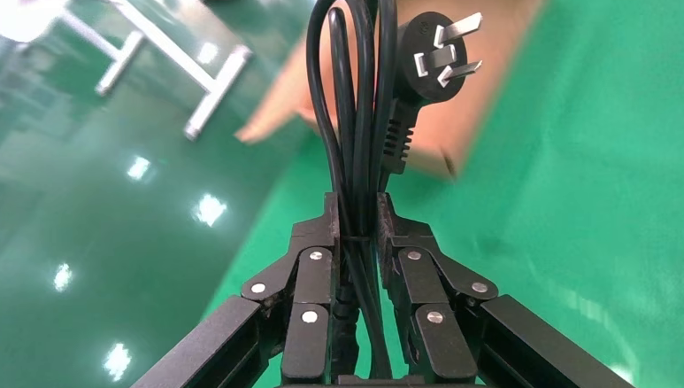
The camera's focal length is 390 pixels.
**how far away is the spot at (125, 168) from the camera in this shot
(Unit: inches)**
70.5in

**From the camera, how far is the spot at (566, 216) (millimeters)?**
330mm

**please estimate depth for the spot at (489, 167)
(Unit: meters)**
0.371m

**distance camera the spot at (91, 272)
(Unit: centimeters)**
159.8cm

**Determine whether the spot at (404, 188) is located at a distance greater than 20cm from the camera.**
yes

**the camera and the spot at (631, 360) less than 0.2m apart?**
no

